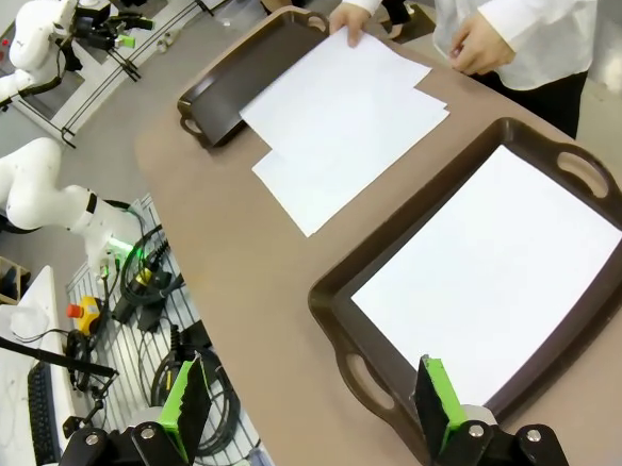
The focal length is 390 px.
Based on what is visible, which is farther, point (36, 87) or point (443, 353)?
point (36, 87)

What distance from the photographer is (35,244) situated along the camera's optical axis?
3164mm

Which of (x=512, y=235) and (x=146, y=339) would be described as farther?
(x=146, y=339)

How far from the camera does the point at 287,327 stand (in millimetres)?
520

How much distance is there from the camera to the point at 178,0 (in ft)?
11.01

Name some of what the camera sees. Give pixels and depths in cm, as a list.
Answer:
- red button box [88, 315]: 88.7 cm

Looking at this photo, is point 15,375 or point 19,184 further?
point 15,375

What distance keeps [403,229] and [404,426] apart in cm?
24.8

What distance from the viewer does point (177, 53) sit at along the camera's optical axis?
11.017ft

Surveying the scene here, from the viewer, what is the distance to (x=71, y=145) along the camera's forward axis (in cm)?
374.0

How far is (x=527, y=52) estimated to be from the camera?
562 mm

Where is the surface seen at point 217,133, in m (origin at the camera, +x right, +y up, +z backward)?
(-0.201, 0.217, -0.800)

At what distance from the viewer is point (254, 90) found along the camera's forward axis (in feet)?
2.68

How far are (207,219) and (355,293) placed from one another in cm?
33.8

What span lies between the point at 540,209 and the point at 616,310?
0.531 feet

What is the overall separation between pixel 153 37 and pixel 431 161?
4.03m

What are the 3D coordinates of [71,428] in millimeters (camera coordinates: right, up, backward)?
(-595, -479, -734)

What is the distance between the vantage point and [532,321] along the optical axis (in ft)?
1.22
